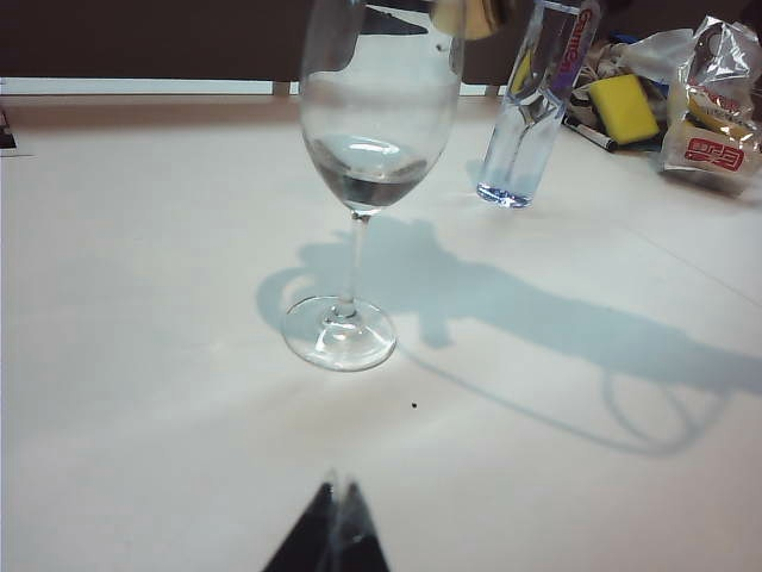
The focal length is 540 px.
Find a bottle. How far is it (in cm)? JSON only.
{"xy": [562, 26], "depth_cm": 46.6}
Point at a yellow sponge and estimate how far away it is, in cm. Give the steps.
Position in the image: (617, 95)
Edges: (610, 77), (636, 141)
Size in pixels = sqrt((636 - 610)^2 + (141 - 77)^2) = 69 px
True size ≈ 10.2 cm
Depth = focal length * true size / size in pixels = 540 * 10.2 / 69 = 79.8 cm
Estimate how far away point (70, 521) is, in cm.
22.0
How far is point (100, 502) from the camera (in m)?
0.228
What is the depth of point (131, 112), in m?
0.580
